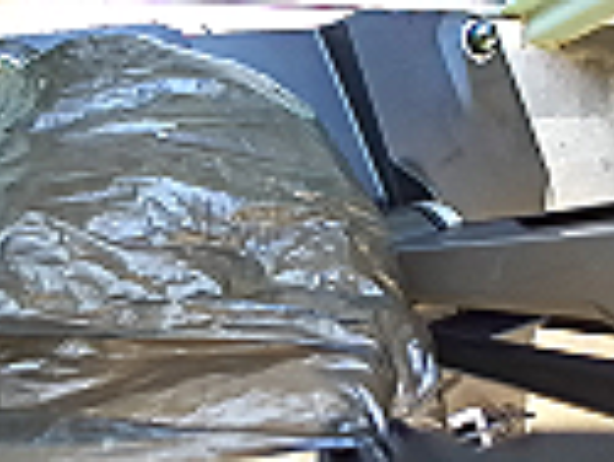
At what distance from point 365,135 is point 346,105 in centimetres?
4.6

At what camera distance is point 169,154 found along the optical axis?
0.627ft

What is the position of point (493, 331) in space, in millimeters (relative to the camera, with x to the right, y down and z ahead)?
(111, 60, 273)

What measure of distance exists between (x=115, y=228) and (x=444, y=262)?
208 millimetres

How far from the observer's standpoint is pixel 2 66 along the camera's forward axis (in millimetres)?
389

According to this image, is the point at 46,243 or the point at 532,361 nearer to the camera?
the point at 46,243

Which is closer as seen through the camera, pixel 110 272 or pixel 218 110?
pixel 110 272

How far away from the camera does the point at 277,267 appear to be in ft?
0.532

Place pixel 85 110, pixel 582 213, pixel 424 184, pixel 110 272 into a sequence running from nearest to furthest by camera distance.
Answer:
pixel 110 272 < pixel 85 110 < pixel 582 213 < pixel 424 184

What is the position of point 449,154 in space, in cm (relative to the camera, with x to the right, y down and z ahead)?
(17.1, -9.2, 55.1)

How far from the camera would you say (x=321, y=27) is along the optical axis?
1.839 feet

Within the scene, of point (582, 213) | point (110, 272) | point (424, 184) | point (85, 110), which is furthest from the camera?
point (424, 184)

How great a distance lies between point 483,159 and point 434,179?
0.081m

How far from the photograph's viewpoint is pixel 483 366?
260mm

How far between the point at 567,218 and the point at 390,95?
315mm

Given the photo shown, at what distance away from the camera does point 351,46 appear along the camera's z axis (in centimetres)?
53.0

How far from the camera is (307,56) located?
550 millimetres

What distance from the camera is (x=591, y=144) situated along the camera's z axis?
3.618ft

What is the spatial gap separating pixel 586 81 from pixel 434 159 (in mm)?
837

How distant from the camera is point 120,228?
0.157m

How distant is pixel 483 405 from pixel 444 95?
0.367 metres

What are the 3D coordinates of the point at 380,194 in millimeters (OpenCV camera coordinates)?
(88, -44, 543)

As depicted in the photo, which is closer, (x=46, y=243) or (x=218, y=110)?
(x=46, y=243)
